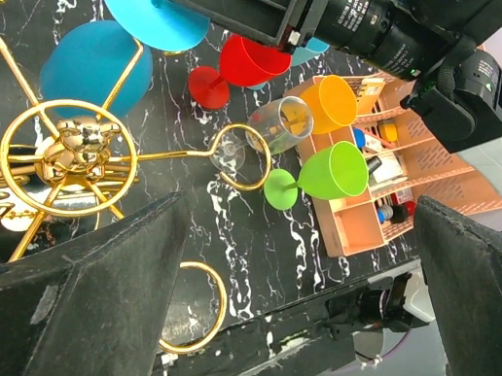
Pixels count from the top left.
Distance between end-effector fingertips and the green goblet seen at (334, 174), in cm? Reply in plain English.
The green goblet seen at (334, 174) is located 44.0 cm from the end effector's fingertips.
